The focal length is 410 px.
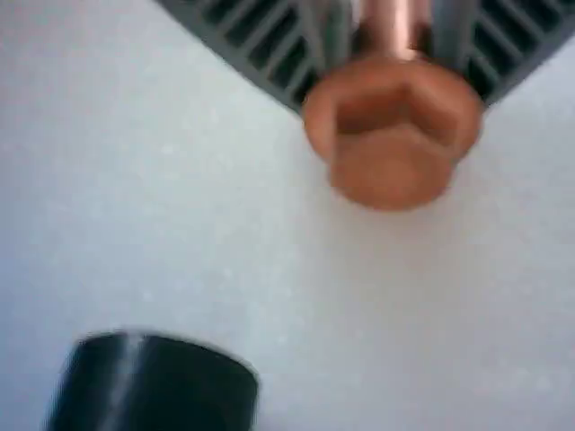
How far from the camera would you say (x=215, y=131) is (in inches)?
3.90

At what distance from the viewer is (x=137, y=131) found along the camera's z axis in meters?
0.099

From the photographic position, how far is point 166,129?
0.099 metres

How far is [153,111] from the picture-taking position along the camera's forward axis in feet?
0.316

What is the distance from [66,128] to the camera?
3.89 inches

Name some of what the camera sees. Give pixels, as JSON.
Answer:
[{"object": "bolt", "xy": [391, 136]}]

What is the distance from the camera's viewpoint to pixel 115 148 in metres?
0.102

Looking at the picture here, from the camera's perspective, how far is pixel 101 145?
10.2cm

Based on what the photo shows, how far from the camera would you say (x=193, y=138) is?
3.95 inches
